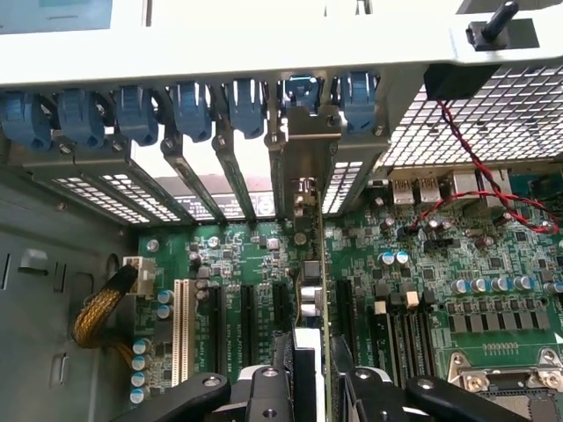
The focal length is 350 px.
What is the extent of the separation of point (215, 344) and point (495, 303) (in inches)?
7.10

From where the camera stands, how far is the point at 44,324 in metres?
0.153

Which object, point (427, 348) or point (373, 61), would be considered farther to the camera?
point (427, 348)

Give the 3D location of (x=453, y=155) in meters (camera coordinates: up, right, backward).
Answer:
(0.035, 0.100, -0.199)

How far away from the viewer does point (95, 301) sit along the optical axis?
16.0cm

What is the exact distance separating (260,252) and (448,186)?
0.130 m

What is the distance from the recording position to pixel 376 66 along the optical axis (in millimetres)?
97

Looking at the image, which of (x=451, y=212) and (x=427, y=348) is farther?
(x=451, y=212)

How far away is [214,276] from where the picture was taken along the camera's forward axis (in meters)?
0.229

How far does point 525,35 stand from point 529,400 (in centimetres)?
21.0

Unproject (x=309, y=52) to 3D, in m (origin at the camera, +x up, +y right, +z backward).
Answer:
(0.045, 0.008, -0.096)

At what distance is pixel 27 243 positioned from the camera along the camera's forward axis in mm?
145

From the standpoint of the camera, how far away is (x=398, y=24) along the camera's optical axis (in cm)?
9.7

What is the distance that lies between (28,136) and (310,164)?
108 mm

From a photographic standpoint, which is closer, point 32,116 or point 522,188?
point 32,116

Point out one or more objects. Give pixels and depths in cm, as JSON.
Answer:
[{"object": "blue latches", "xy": [303, 93], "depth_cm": 12.9}, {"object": "gpu", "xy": [309, 282], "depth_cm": 15.3}, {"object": "green motherboard", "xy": [422, 264], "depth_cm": 22.9}]

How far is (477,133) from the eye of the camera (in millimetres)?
173

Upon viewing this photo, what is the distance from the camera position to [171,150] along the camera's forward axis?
0.446ft
